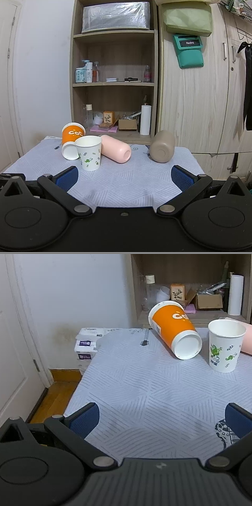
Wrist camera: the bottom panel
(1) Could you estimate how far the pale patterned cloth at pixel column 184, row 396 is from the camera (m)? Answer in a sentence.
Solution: The pale patterned cloth at pixel column 184, row 396 has a depth from the camera of 0.296 m.
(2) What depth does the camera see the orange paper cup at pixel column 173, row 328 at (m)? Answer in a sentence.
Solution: The orange paper cup at pixel column 173, row 328 sits 0.361 m from the camera.
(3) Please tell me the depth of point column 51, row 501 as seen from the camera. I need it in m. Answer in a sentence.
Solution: Along the camera's viewing axis, point column 51, row 501 is 0.046 m out.
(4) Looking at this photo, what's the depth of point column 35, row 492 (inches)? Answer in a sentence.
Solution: Point column 35, row 492 lies at roughly 1.9 in from the camera.
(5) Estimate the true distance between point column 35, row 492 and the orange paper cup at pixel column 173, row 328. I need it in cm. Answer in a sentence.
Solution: The vector from point column 35, row 492 to the orange paper cup at pixel column 173, row 328 has a length of 36.0 cm.
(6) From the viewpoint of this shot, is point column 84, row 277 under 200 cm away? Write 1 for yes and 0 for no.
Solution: 1
